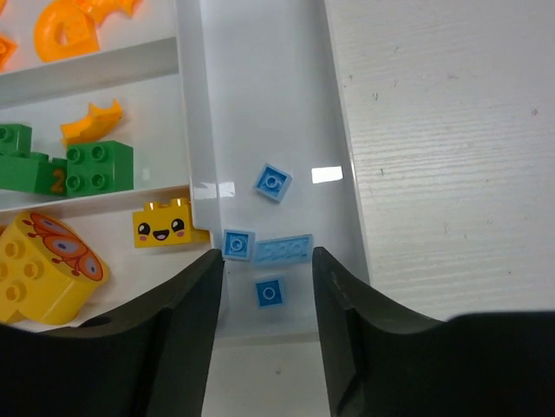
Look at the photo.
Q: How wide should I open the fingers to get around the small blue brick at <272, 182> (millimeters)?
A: Roughly 17 millimeters.
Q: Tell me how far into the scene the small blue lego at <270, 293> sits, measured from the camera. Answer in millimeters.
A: Roughly 191 millimeters.
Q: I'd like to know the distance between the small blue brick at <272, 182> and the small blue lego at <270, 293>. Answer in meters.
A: Roughly 0.062 meters.
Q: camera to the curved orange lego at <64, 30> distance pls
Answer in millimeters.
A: Roughly 219 millimeters.
